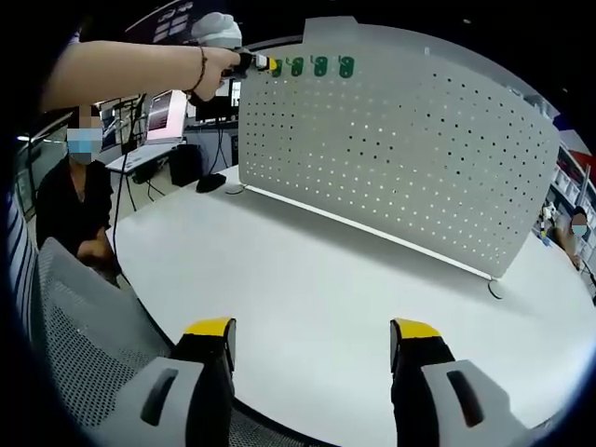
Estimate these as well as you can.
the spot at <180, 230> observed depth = 34.0 cm
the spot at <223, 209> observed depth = 42.3 cm
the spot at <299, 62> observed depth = 28.8 cm
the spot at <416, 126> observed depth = 25.9 cm
